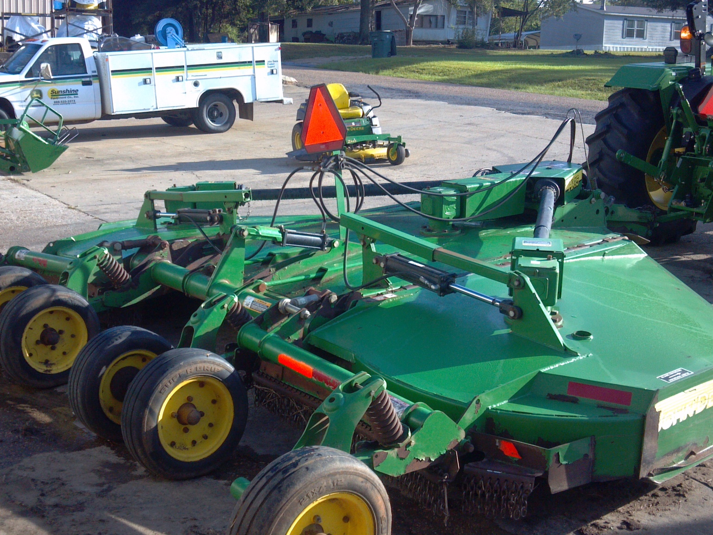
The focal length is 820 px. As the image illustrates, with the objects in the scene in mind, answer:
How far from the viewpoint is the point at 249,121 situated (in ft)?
61.4

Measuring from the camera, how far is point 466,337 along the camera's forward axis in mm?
3904

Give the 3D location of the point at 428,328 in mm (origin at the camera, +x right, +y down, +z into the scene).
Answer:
(348, 297, 4015)

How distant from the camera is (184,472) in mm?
3676

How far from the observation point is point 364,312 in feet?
13.8

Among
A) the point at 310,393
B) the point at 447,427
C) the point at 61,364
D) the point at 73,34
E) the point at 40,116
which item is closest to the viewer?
the point at 447,427

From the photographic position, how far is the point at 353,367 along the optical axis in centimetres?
388

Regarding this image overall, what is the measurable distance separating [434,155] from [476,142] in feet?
5.01

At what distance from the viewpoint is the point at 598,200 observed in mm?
5856

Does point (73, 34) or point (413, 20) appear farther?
point (413, 20)

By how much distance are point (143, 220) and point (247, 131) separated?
37.0ft

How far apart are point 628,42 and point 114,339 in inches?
2147

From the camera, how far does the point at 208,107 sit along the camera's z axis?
16671mm

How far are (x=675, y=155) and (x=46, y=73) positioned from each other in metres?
11.0

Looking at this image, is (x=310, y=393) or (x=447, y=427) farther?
(x=310, y=393)

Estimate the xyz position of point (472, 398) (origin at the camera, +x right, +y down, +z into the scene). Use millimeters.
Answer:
(485, 547, 3464)

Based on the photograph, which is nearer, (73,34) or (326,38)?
(73,34)

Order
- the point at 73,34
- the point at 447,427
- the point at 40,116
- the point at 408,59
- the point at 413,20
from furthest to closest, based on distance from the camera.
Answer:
the point at 413,20 > the point at 408,59 > the point at 73,34 > the point at 40,116 > the point at 447,427

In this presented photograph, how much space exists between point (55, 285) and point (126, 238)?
3.92 feet

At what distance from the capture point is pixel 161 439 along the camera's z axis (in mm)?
3571

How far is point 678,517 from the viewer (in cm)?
369

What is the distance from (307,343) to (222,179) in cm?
761

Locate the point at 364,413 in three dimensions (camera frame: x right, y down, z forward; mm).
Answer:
(30, 553, 3112)
